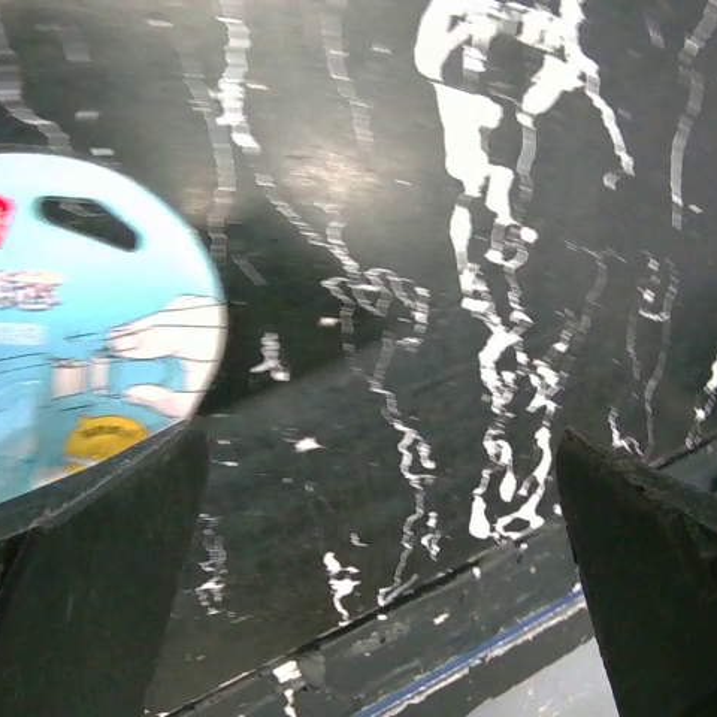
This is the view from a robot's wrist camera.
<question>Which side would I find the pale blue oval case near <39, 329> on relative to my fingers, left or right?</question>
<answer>left</answer>
